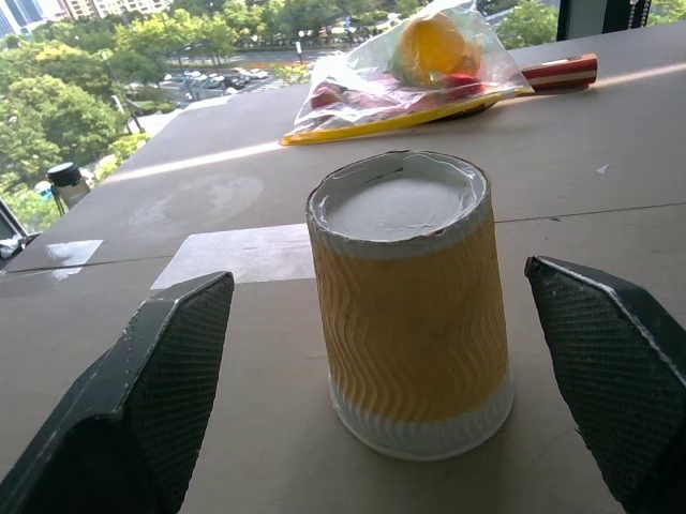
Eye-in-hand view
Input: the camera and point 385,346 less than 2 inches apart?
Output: No
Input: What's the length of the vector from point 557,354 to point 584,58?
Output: About 15.6 inches
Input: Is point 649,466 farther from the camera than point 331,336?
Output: No
